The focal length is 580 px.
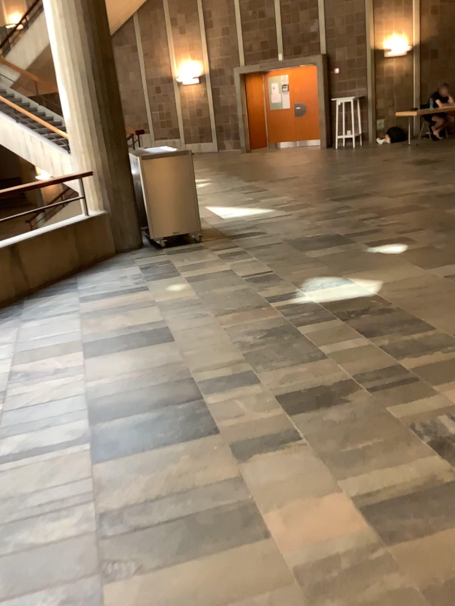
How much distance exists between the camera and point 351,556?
6.41 ft

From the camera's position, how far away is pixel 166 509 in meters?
2.27

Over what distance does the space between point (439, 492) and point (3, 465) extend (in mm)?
1864

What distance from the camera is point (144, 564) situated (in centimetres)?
201

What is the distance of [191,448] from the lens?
265cm

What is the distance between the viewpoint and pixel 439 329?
3.55 m

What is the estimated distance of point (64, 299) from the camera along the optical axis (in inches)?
194

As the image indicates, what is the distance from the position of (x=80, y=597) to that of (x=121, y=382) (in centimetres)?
152

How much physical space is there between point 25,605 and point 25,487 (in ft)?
2.13

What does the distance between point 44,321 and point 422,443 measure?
300cm

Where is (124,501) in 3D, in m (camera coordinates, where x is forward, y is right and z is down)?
(2.34, -0.41, 0.79)

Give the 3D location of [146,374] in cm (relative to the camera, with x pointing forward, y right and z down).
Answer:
(341, -47, 42)

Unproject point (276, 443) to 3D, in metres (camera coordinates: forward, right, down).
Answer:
(2.62, 0.22, 0.63)

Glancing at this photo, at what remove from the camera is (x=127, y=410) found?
303cm

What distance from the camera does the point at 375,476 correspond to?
232cm

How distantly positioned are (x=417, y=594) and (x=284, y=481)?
679mm

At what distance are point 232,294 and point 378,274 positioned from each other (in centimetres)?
118

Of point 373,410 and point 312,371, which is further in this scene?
point 312,371

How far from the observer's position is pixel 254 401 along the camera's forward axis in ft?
9.81

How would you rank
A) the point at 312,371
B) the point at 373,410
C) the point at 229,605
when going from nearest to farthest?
the point at 229,605
the point at 373,410
the point at 312,371

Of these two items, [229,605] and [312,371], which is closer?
[229,605]

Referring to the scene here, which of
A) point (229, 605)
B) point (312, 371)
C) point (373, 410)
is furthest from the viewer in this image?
point (312, 371)
